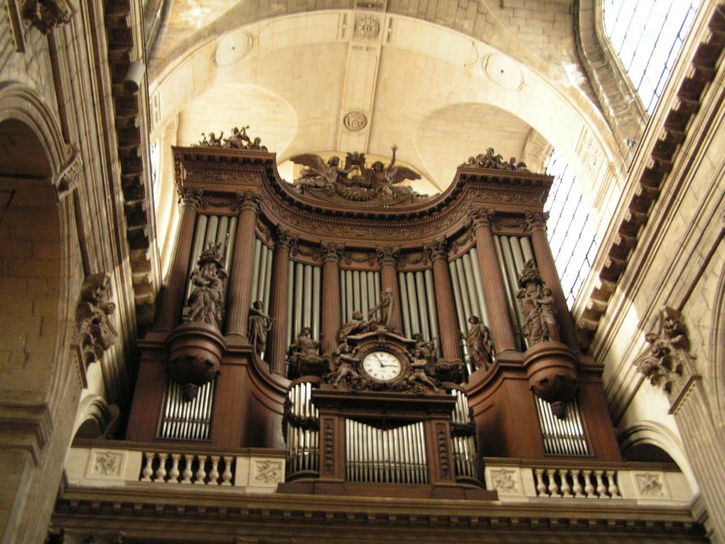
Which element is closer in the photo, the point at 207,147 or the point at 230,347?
the point at 230,347

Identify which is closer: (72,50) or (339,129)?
(72,50)

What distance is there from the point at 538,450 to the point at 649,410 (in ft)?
5.79

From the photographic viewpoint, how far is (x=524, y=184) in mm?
16703

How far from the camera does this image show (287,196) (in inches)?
662

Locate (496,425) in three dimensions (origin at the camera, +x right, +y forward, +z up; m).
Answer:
(1.92, 12.59, -2.19)

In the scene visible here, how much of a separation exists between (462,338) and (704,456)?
4.75 metres

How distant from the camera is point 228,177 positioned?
1614 cm

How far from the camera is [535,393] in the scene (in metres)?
12.6

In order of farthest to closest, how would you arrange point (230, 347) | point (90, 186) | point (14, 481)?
point (230, 347)
point (90, 186)
point (14, 481)

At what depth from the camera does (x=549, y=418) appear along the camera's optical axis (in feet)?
40.5

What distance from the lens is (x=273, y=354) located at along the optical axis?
13.6m

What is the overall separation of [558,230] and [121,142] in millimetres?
11071

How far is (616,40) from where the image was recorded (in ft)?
58.9

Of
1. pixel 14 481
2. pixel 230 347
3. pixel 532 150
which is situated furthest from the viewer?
pixel 532 150

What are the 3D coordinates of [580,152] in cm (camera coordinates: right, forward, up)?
(430, 1739, 236)

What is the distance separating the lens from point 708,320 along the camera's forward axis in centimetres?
1066

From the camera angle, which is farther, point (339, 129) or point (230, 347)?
point (339, 129)

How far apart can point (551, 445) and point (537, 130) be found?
8.75m

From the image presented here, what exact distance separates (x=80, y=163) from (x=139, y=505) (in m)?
3.89

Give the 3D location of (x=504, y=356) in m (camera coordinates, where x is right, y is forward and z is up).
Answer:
(2.11, 13.07, -1.25)

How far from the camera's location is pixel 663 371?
1148 cm

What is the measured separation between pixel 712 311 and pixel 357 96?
12.3 meters
